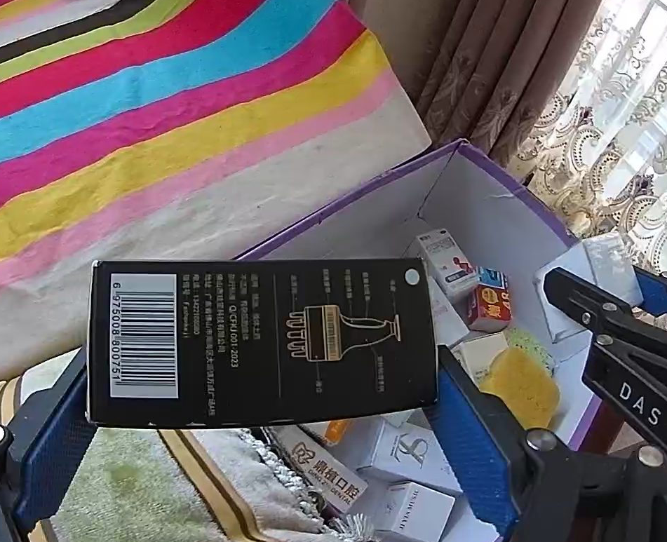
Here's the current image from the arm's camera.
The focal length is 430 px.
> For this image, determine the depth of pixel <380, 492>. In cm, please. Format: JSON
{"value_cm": 30.9}
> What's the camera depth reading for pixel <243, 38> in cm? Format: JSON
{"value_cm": 39.4}
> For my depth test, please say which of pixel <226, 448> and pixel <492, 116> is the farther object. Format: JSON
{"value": "pixel <492, 116>"}
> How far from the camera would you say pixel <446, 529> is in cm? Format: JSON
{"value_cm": 28.2}
